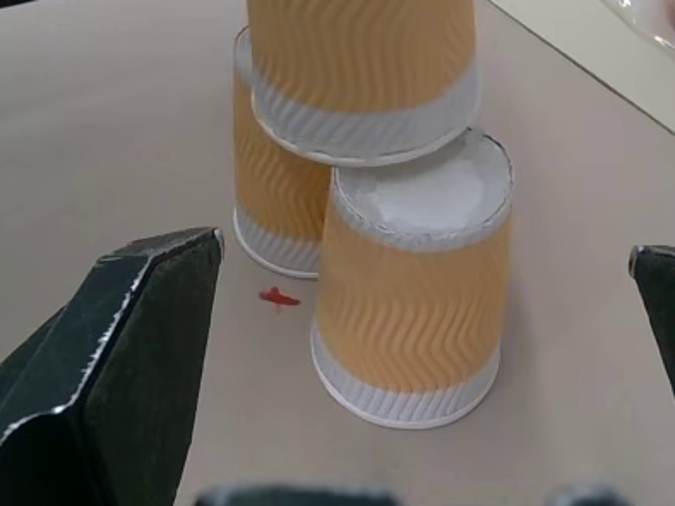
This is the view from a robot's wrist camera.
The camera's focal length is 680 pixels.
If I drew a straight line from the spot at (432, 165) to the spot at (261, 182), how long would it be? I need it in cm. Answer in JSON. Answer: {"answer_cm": 8.3}
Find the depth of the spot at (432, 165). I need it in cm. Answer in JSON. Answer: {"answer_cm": 19.7}
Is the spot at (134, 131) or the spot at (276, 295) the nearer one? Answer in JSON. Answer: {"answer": "spot at (276, 295)"}
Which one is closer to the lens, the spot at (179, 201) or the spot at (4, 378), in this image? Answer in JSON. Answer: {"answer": "spot at (4, 378)"}
